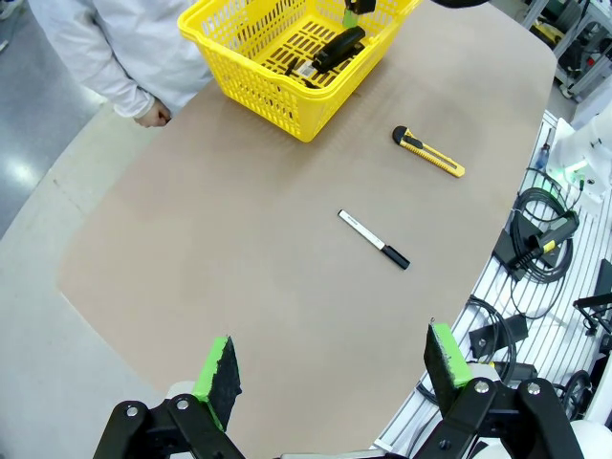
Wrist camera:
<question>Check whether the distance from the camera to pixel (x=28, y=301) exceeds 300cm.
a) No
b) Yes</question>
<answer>a</answer>
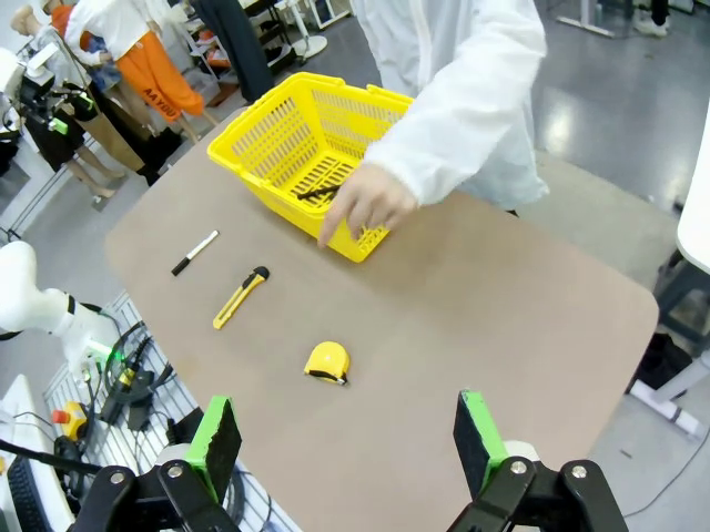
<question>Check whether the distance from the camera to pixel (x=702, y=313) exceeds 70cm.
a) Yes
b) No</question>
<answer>a</answer>
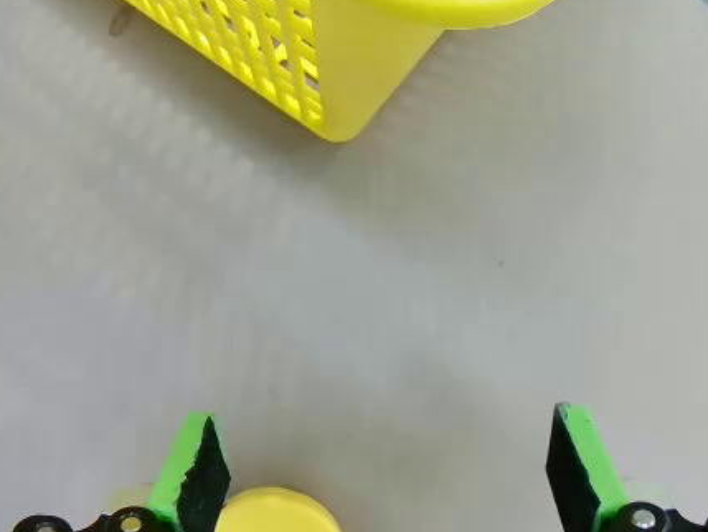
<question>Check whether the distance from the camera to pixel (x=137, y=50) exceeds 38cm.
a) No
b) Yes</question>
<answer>a</answer>
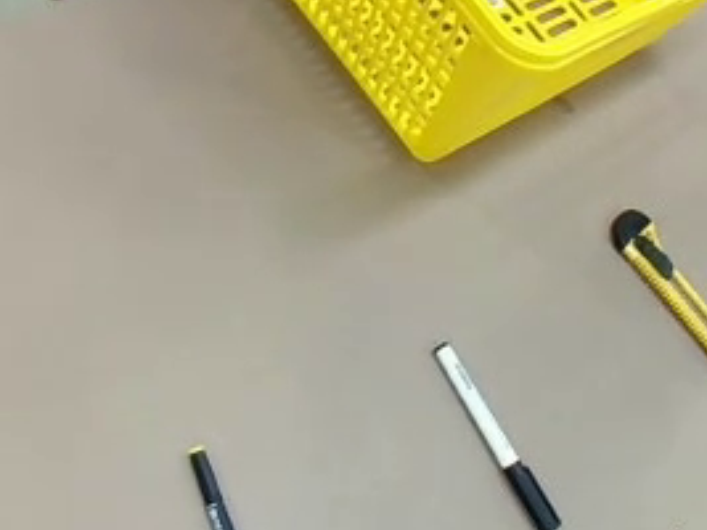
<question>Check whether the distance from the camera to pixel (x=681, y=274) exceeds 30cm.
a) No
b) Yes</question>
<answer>b</answer>
